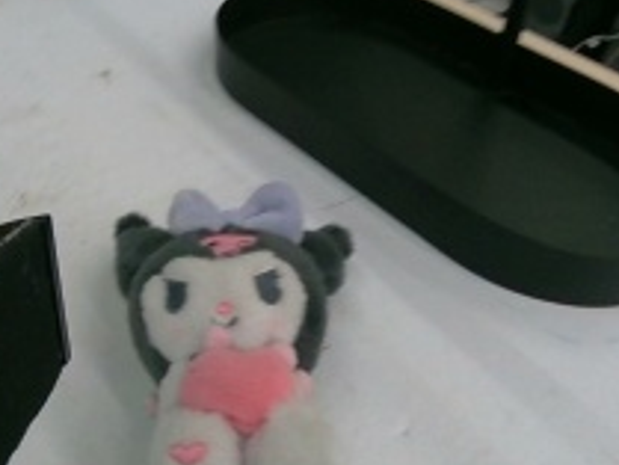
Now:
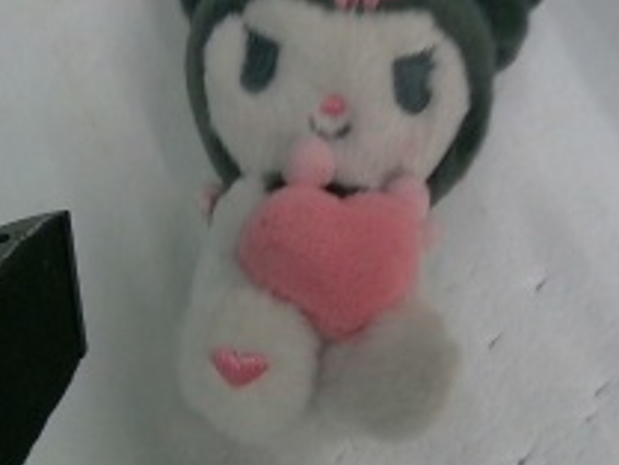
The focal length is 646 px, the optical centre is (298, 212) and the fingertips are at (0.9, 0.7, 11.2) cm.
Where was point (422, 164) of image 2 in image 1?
[285, 333]
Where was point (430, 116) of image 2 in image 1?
[284, 304]
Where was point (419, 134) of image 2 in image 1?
[279, 316]
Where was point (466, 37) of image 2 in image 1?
[295, 261]
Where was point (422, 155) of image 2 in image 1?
[284, 327]
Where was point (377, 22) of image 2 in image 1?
[241, 259]
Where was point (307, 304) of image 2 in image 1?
[226, 409]
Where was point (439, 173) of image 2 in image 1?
[300, 339]
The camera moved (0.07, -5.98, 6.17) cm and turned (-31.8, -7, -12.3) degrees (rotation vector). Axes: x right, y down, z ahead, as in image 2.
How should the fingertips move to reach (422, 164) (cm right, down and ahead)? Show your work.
Same point in image 1: (285, 333)
Lens distortion: small
Corrected for the turn = (285, 333) rotated by (31.8, 7, 12.3) degrees = (381, -33)
Parallax in y = -33 - 164 = -197 px
Pixels from centre = -33 - 212 = -245 px
Depth = (focal length * move down - pixels from centre * move ahead) / parallax = (646 * (-5.98) - (-245) * 6.17) / (-197) = (-3863.08 - (-1511.65)) / (-197) = -2351.43 / (-197) = 11.9 cm
Right of the camera = (x - centre x) * depth / focal length = (422 - 298) * 11.9 / 646 = 2.3 cm
Down from the camera = (y - centre y) * depth / focal length = (164 - 212) * 11.9 / 646 = -0.9 cm
From the fingertips = (right, down, depth) - fingertips = (2.3, -0.9, 11.9) - (0.9, 0.7, 11.2) = (1.4, -1.6, 0.7) cm
If I closed now, would that point be between the fingertips? maybe
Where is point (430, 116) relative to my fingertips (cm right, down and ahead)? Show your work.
Same point in image 1: (284, 304)
Lens distortion: small
Corrected for the turn = (284, 304) rotated by (31.8, 7, 12.3) degrees = (387, -66)
Parallax in y = -66 - 116 = -182 px
Pixels from centre = -66 - 212 = -278 px
Depth = (focal length * move down - pixels from centre * move ahead) / parallax = (646 * (-5.98) - (-278) * 6.17) / (-182) = (-3863.08 - (-1715.26)) / (-182) = -2147.82 / (-182) = 11.8 cm
Right of the camera = (x - centre x) * depth / focal length = (430 - 298) * 11.8 / 646 = 2.4 cm
Down from the camera = (y - centre y) * depth / focal length = (116 - 212) * 11.8 / 646 = -1.8 cm
From the fingertips = (right, down, depth) - fingertips = (2.4, -1.8, 11.8) - (0.9, 0.7, 11.2) = (1.5, -2.5, 0.6) cm
If I closed now, would that point be between the fingertips? no
